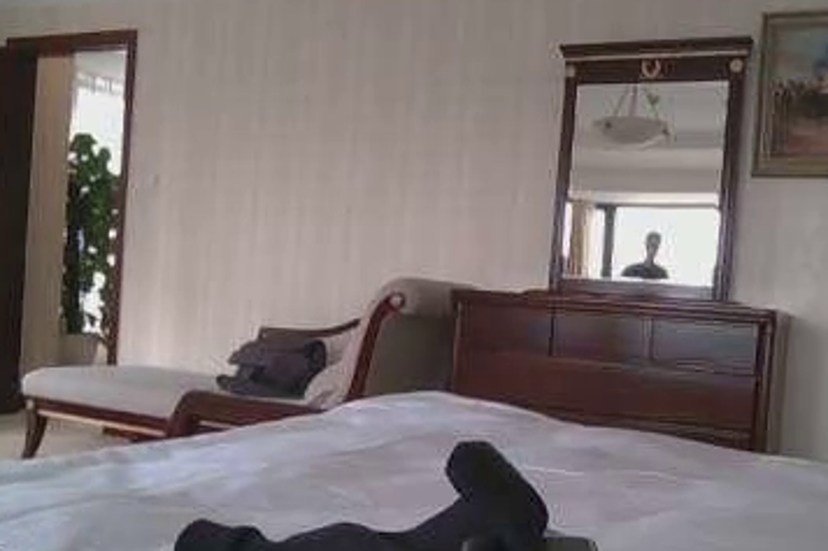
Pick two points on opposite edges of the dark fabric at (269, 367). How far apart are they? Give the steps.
True size ~ 36.0 cm
Edges: (236, 367), (324, 367)
Size in pixels = 324 - 236 = 88 px
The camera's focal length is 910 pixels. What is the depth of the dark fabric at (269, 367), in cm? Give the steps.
Depth = focal length * true size / size in pixels = 910 * 36.0 / 88 = 372.3 cm
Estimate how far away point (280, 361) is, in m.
3.629
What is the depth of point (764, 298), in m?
3.417
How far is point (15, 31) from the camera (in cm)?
499.1
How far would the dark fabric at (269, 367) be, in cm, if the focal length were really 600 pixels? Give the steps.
Depth = focal length * true size / size in pixels = 600 * 36.0 / 88 = 245.5 cm
